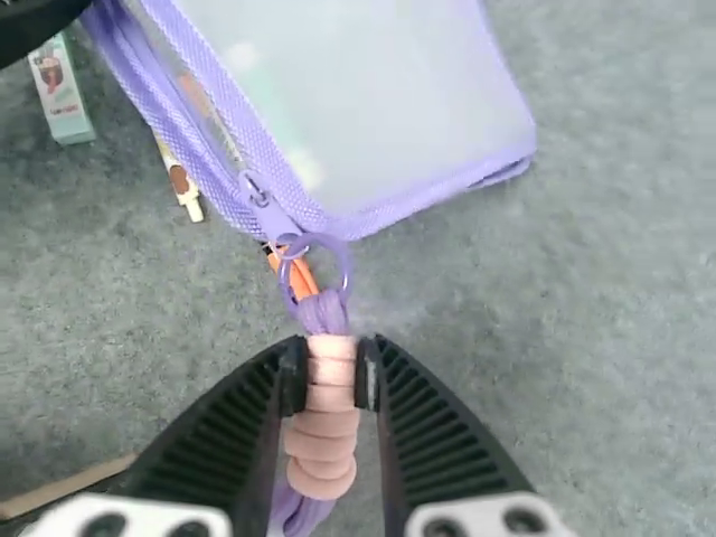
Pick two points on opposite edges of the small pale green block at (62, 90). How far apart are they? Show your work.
Actual size ≈ 1.7 cm
Edge pixels: (39, 98), (77, 86)
Size in the image = sqrt((77 - 39)^2 + (98 - 86)^2) = 40 px
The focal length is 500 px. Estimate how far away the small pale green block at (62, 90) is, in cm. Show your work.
Distance from the camera = focal length * actual size / size in the image = 500 * 1.7 / 40 = 21.2 cm
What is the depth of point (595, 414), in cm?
32.5
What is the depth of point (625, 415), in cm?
33.1
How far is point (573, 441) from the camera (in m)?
0.318
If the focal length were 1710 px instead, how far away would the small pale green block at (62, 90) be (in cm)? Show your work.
Distance from the camera = focal length * actual size / size in the image = 1710 * 1.7 / 40 = 72.7 cm
